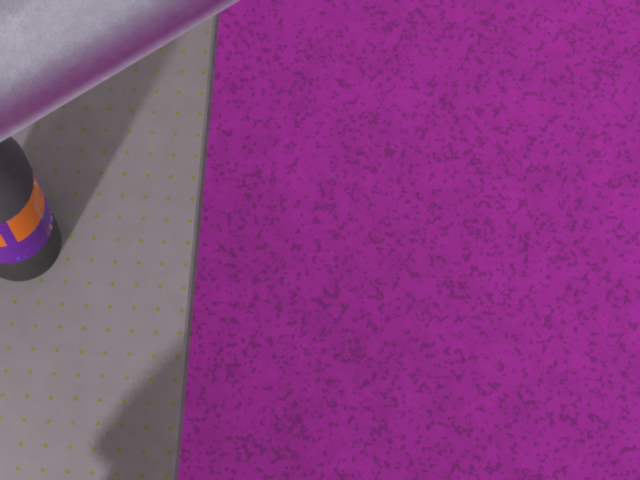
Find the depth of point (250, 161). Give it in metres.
2.02
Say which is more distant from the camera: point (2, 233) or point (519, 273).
point (519, 273)
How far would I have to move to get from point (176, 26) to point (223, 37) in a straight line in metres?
1.68
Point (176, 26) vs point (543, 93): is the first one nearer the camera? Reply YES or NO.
YES
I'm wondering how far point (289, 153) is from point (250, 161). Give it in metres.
0.05
